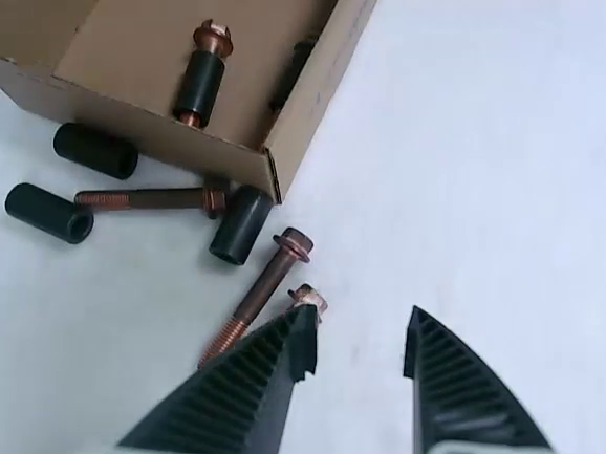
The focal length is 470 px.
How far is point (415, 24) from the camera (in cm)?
26.6
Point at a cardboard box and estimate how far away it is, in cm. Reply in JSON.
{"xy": [101, 63], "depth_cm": 24.6}
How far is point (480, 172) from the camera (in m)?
0.240
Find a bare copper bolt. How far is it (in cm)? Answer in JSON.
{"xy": [208, 198], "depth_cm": 21.8}
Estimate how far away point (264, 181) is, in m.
0.209
